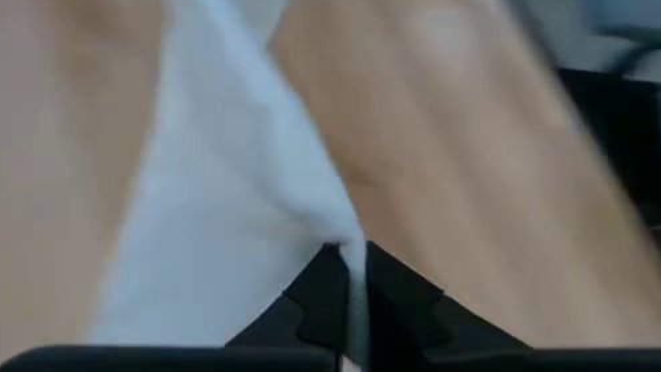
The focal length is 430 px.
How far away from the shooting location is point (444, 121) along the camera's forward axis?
12.67 inches

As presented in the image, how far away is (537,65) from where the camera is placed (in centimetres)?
38.1

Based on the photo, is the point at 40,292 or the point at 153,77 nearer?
the point at 40,292

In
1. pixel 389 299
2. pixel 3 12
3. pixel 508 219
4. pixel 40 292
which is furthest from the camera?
pixel 508 219

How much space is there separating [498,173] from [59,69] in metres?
0.296

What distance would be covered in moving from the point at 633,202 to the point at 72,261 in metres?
0.404

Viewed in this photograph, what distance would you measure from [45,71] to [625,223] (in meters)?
0.420

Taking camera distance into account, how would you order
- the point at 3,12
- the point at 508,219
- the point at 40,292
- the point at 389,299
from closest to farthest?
the point at 389,299
the point at 40,292
the point at 3,12
the point at 508,219

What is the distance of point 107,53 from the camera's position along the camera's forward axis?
0.829ft

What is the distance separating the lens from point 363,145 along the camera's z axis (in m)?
0.290

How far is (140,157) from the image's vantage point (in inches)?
9.34

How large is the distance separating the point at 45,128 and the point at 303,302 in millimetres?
222

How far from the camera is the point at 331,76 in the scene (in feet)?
0.990

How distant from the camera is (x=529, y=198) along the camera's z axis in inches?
12.66

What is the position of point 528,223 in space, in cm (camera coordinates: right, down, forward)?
(14.1, 2.7, 31.3)

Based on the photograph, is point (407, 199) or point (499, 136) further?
point (499, 136)

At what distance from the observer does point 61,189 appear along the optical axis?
0.218 metres

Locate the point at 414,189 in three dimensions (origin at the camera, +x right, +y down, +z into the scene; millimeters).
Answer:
(56, 2, 291)

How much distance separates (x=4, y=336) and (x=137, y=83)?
0.149m

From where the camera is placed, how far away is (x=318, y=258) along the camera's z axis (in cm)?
9.2

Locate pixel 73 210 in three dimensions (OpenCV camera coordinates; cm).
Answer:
(-13.3, 1.3, 21.6)

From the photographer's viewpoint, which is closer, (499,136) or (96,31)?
(96,31)

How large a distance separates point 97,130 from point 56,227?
0.058m
